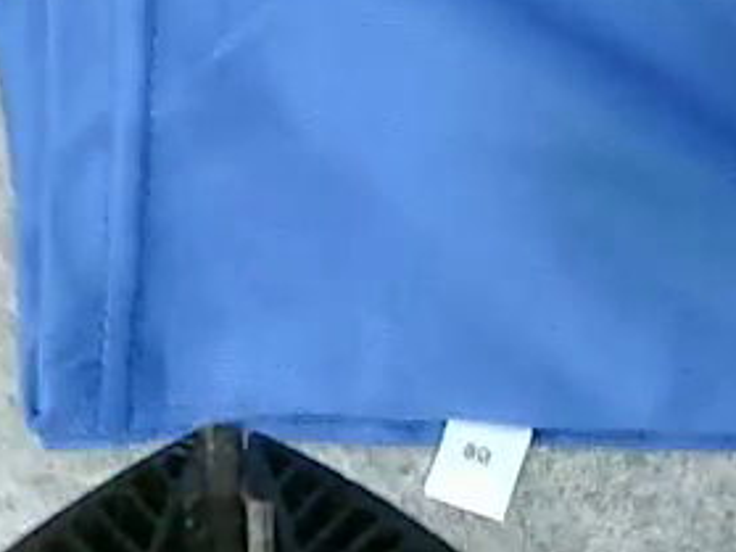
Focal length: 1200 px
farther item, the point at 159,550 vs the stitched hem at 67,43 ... The stitched hem at 67,43.
